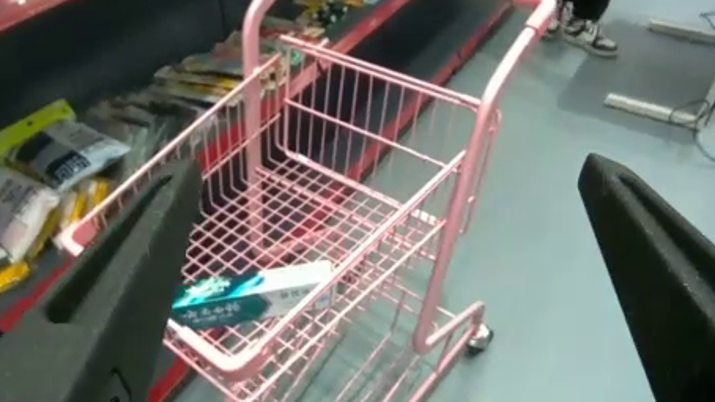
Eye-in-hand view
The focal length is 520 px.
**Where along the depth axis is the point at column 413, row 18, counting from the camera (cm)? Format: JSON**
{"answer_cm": 200.3}

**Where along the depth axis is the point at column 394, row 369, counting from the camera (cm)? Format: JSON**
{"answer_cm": 123.7}

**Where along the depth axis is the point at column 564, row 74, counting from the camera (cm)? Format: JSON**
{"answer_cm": 192.7}

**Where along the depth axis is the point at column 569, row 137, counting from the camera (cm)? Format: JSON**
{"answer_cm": 171.9}

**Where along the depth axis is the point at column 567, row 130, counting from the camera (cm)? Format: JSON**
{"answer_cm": 174.1}

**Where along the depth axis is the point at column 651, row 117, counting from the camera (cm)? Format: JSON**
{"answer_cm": 177.2}

